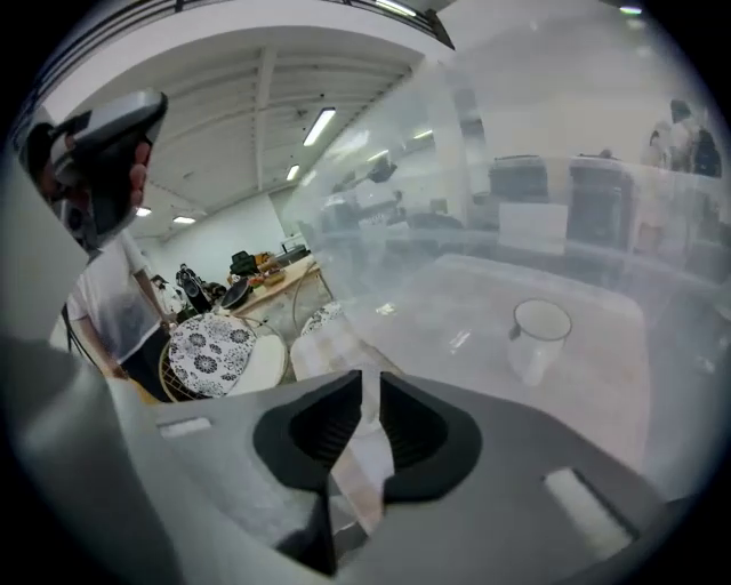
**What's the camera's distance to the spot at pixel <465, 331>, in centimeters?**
about 30.3 cm

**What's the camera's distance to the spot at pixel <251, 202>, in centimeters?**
about 453.0 cm

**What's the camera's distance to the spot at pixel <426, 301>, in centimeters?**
about 41.9 cm

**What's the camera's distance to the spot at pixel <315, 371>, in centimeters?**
about 31.4 cm

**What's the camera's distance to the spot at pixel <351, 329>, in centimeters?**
about 40.7 cm

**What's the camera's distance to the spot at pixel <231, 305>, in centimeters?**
about 130.5 cm

